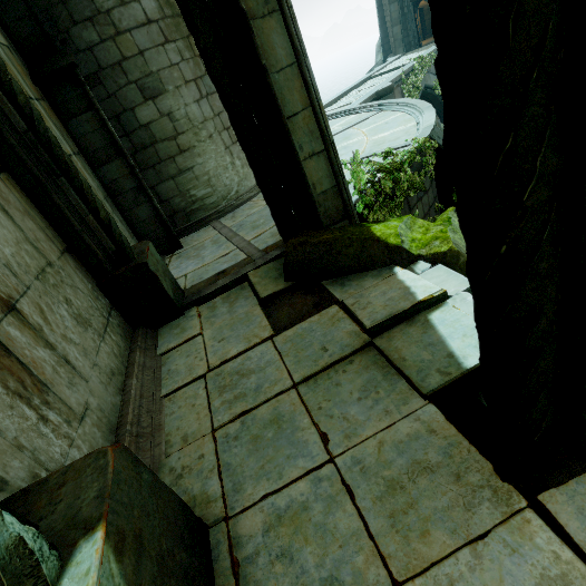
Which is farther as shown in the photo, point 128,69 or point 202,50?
point 128,69

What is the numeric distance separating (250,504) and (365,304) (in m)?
2.05

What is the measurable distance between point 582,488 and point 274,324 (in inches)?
114

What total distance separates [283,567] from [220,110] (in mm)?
9062

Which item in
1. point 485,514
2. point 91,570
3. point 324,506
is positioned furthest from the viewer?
point 324,506

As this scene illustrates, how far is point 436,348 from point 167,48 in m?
8.27

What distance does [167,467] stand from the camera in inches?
113

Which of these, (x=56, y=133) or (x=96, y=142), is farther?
(x=96, y=142)

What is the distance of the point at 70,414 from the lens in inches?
107

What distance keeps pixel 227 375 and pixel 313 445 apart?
1.30 meters

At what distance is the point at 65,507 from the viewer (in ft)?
5.23

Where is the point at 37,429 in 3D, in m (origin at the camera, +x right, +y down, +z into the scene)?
(-1.70, 0.91, 2.32)

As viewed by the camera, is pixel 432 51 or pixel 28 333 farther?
pixel 432 51

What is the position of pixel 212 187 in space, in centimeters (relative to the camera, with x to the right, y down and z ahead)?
(-198, -257, 881)

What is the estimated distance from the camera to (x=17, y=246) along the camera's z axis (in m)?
3.23

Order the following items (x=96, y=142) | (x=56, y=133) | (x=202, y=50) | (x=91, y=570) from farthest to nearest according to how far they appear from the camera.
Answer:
(x=96, y=142)
(x=56, y=133)
(x=202, y=50)
(x=91, y=570)

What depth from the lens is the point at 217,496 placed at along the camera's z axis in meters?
2.48

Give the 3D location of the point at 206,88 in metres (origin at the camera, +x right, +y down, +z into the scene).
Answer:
(-1.99, -4.70, 8.33)

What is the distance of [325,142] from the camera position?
15.2 feet

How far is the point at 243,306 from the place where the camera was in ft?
15.1

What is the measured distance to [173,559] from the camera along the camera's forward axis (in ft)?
5.81

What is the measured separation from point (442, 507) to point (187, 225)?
8169mm

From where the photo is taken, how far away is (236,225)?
309 inches
